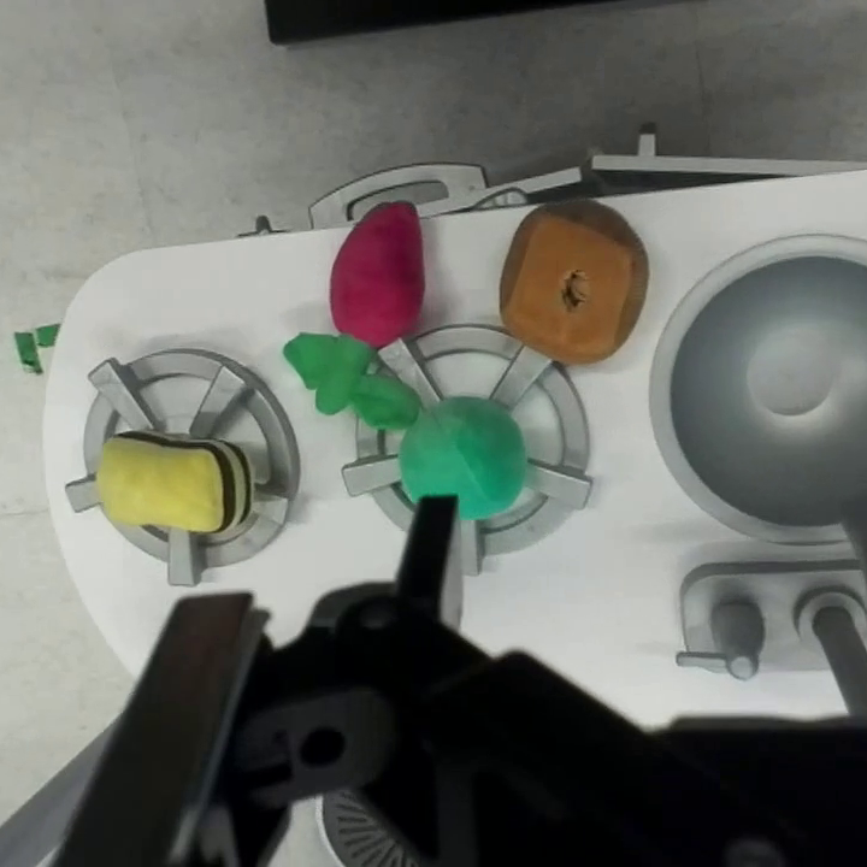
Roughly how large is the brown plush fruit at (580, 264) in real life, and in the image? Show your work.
Actual span ≈ 8.1 cm
Endpoints: (547, 356), (602, 205)
Span in pixels = sqrt((602 - 547)^2 + (356 - 205)^2) = 161 px
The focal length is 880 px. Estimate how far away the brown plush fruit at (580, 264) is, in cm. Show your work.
Depth = focal length * actual span / span in pixels = 880 * 8.1 / 161 = 44.3 cm
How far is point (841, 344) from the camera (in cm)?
47.2
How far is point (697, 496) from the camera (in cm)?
48.5
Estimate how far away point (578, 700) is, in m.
0.091
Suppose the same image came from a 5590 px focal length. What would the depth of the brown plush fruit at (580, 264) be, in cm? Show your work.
Depth = focal length * actual span / span in pixels = 5590 * 8.1 / 161 = 281.2 cm
